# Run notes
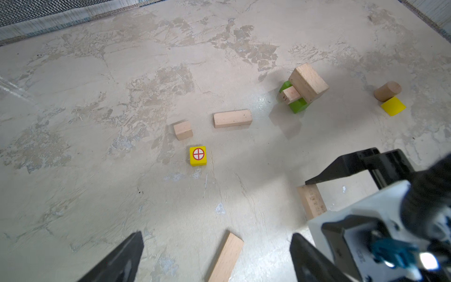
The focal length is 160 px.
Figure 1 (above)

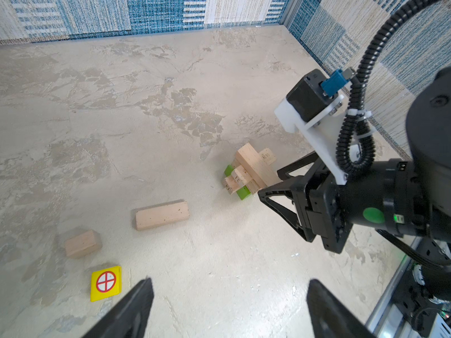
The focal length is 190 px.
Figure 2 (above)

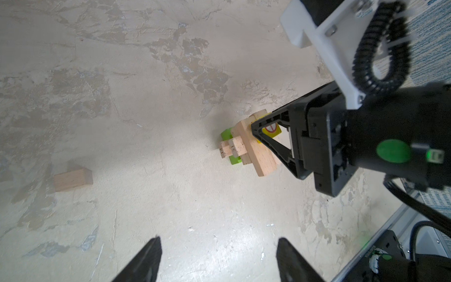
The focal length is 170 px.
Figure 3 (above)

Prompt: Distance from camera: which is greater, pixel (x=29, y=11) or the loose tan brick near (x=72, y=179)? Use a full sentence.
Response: Between the loose tan brick near (x=72, y=179) and pixel (x=29, y=11), the one that lies farther from the camera is pixel (x=29, y=11).

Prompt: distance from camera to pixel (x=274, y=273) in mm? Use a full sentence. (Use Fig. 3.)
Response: Pixel (x=274, y=273) appears at a camera distance of 304 mm.

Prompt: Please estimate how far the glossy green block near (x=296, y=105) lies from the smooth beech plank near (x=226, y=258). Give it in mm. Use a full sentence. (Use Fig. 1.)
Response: distance from the glossy green block near (x=296, y=105) to the smooth beech plank near (x=226, y=258) is roughly 286 mm

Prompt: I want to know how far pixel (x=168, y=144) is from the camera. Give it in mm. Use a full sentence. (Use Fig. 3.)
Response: Looking through the camera, pixel (x=168, y=144) is about 281 mm away.

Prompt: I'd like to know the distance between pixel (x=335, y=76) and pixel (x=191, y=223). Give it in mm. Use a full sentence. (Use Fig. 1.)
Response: The direct distance between pixel (x=335, y=76) and pixel (x=191, y=223) works out to 435 mm.

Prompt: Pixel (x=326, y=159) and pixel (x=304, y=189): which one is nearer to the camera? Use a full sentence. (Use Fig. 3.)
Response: Between pixel (x=304, y=189) and pixel (x=326, y=159), the nearer to the camera turns out to be pixel (x=326, y=159).

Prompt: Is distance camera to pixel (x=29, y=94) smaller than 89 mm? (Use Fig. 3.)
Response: no

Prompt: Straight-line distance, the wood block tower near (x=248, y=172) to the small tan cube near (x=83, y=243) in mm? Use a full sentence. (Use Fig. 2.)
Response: A straight line from the wood block tower near (x=248, y=172) to the small tan cube near (x=83, y=243) would be 222 mm long.

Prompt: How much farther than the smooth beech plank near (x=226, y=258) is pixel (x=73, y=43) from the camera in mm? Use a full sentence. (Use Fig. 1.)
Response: The additional distance from the camera to pixel (x=73, y=43), beyond the smooth beech plank near (x=226, y=258), is 155 mm.

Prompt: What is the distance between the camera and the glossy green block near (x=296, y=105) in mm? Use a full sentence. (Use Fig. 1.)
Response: Measured from the camera, the glossy green block near (x=296, y=105) is 322 mm away.

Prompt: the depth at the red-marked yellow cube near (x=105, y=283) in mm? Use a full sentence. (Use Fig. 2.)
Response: The distance between the lens and the red-marked yellow cube near (x=105, y=283) is 236 mm.

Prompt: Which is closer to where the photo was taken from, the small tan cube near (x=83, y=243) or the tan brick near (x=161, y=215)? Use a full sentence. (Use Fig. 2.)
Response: In the depth comparison of the small tan cube near (x=83, y=243) and the tan brick near (x=161, y=215), the closer one is the small tan cube.

